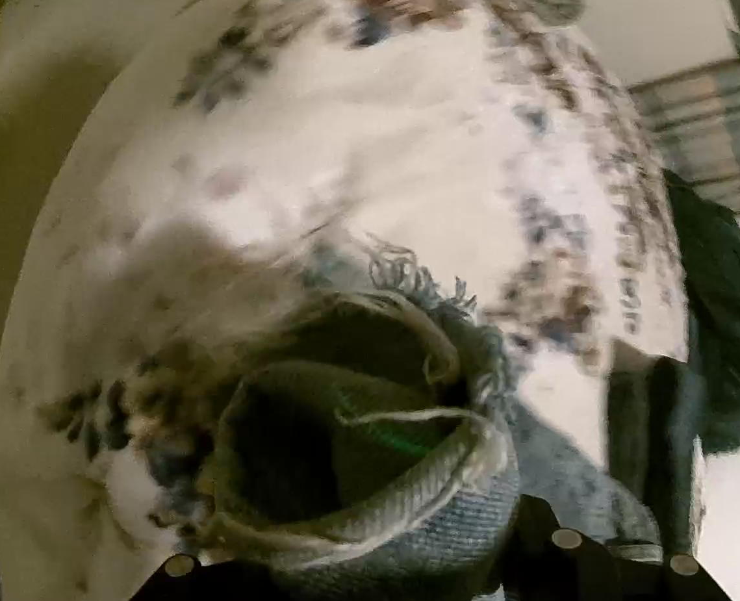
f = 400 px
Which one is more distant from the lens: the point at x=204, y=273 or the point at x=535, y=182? Of the two, the point at x=204, y=273 and the point at x=535, y=182, the farther is the point at x=535, y=182.
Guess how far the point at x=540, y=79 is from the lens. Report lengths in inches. From where the picture was taken, the point at x=540, y=79 is about 17.6 in away.
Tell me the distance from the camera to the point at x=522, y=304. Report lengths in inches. Relative to the camera, the point at x=522, y=304 sits at a depth of 12.3 in.
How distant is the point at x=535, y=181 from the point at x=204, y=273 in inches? From the point at x=204, y=273 to the point at x=535, y=181 it is 12.9 in.
